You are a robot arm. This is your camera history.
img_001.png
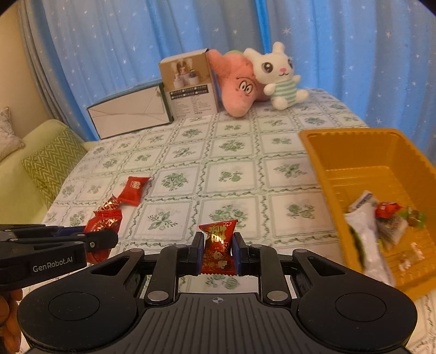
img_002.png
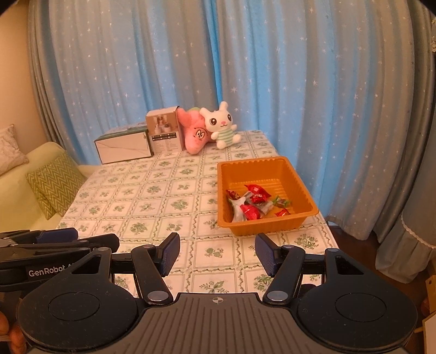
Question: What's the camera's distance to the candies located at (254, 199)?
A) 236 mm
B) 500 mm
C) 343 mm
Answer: B)

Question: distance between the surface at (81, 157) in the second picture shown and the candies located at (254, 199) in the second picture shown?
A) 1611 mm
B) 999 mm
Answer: A)

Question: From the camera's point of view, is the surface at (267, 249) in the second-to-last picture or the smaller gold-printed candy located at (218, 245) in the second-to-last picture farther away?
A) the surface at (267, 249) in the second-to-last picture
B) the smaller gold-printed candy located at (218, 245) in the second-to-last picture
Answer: B)

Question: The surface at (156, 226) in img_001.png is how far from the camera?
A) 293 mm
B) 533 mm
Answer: A)

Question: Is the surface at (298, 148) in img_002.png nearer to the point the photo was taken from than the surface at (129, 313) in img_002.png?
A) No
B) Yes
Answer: A)

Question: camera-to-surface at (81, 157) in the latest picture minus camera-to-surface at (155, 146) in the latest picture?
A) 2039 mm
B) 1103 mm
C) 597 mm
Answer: C)

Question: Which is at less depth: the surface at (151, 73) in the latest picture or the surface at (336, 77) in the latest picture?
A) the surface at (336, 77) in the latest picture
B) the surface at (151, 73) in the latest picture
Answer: A)

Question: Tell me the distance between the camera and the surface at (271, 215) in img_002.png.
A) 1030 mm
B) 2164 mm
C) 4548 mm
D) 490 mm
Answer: D)

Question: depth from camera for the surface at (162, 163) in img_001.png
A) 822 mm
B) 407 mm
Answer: B)

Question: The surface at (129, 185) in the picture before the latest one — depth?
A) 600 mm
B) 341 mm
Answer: B)

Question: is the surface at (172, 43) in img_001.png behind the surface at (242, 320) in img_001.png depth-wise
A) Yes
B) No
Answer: A)

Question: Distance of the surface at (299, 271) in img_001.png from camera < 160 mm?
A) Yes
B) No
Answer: A)

